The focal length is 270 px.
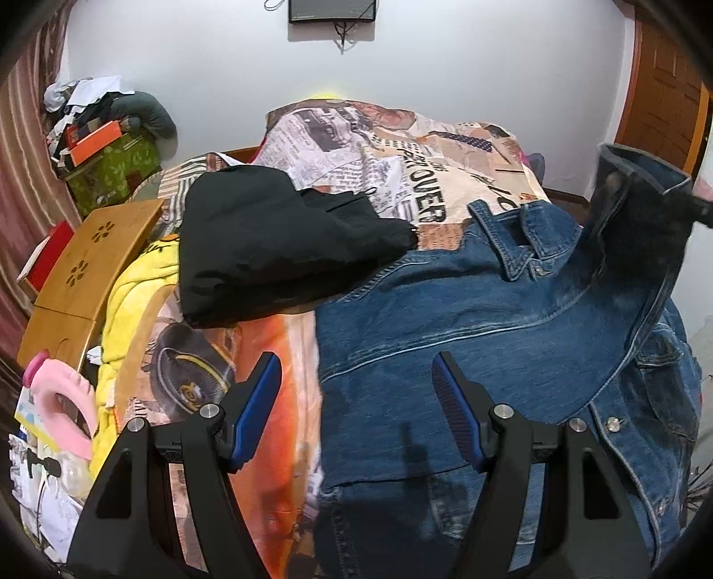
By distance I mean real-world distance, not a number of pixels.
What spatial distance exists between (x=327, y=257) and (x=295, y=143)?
0.358 metres

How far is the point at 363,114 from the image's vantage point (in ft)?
2.009

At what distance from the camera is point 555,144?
52.91 inches

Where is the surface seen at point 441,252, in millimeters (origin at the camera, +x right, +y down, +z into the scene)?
(94, -40, 295)

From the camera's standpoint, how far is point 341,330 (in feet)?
0.922

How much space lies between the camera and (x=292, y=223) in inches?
11.41

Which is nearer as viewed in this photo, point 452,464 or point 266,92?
point 452,464

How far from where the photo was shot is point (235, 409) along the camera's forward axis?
0.075m

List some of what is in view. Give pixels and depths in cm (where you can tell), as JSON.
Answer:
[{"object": "denim jacket", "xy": [467, 321], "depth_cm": 23.9}, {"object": "bedspread", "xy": [298, 371], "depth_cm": 27.2}, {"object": "pink neck pillow", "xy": [66, 401]}, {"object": "folded black garment", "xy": [275, 254], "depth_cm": 26.7}, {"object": "printed quilt", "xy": [402, 152]}, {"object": "yellow blanket", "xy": [133, 303], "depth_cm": 25.9}]

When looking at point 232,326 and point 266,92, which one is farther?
point 266,92

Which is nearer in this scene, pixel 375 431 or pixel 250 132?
pixel 375 431

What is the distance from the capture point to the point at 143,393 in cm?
20.9

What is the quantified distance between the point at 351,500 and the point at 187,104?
1702 millimetres

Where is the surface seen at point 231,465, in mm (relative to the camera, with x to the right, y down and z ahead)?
(-35, 50, 59)

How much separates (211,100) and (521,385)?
164.9 centimetres

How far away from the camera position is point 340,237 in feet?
0.910

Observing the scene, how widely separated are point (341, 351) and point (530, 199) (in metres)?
0.625

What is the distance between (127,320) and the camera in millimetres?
248
